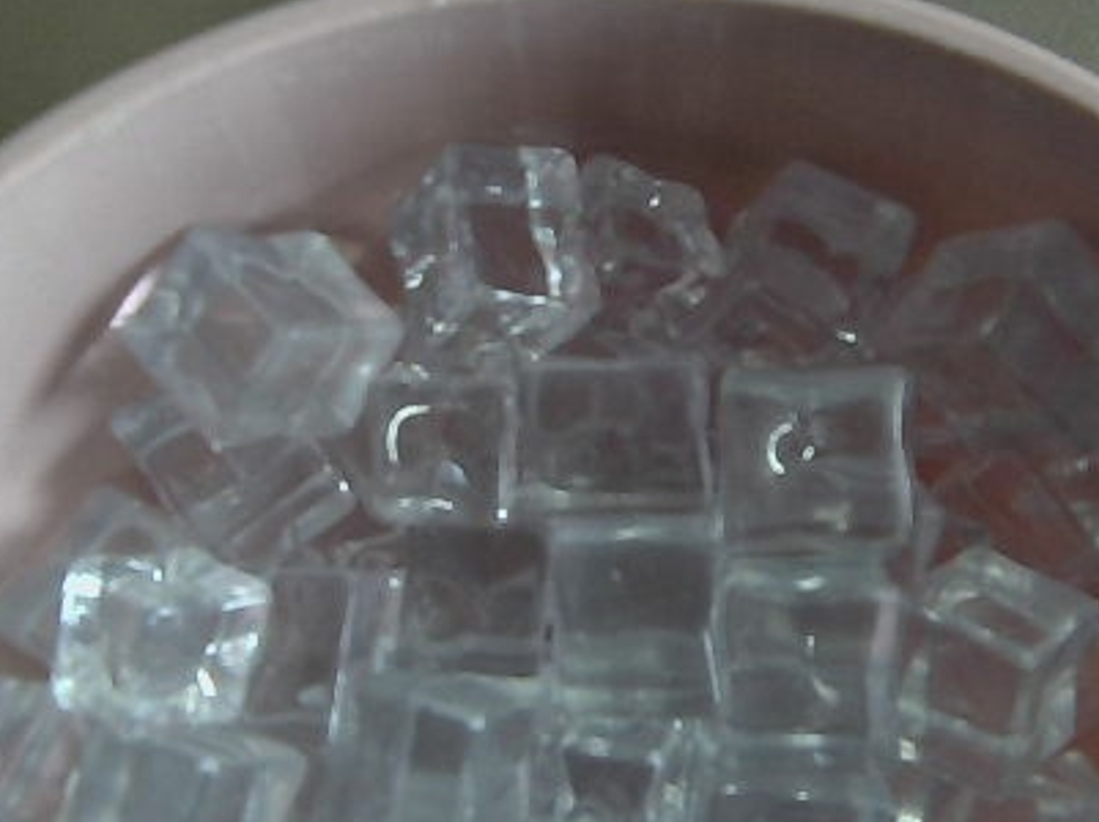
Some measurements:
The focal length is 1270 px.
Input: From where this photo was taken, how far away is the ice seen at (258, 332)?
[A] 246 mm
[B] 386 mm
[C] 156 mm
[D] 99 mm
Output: C
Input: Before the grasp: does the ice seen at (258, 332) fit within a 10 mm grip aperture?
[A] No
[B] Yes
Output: A
